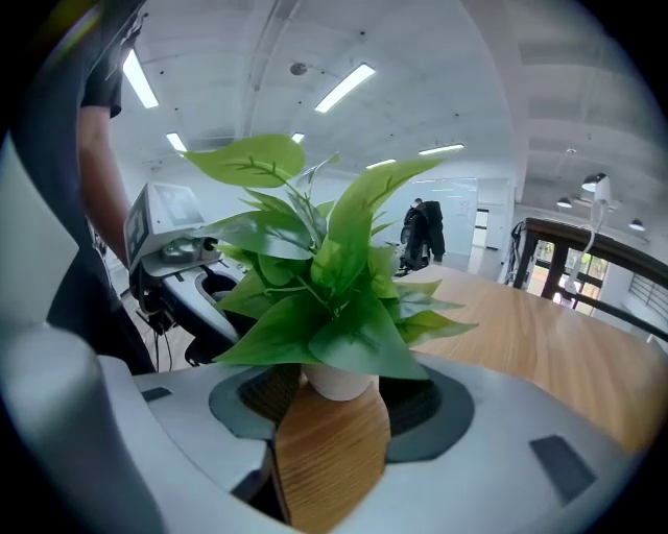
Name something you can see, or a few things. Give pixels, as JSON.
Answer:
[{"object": "white pot", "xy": [339, 381]}]

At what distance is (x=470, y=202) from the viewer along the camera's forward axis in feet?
11.503

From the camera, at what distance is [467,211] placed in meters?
3.624

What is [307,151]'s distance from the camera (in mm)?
4231
